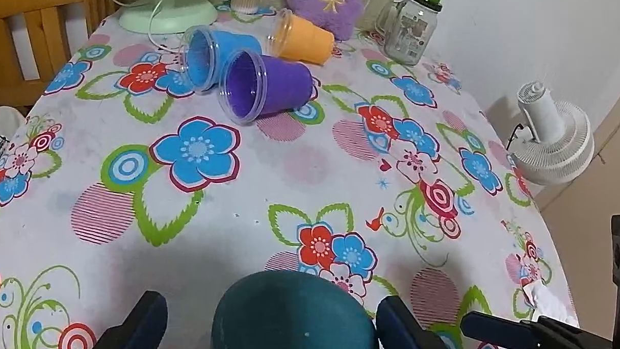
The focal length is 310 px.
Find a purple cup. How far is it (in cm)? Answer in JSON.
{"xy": [259, 84], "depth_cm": 26.7}
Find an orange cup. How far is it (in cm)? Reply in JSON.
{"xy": [295, 38], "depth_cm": 37.1}
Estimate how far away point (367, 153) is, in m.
0.328
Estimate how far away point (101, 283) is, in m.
0.199
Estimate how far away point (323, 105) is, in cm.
36.4
